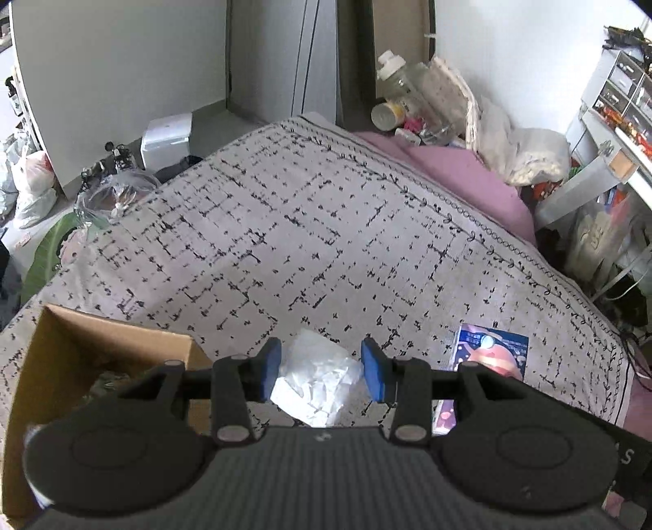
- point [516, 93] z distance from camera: 58.0 cm.
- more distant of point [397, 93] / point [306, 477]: Point [397, 93].
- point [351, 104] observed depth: 54.2 cm.
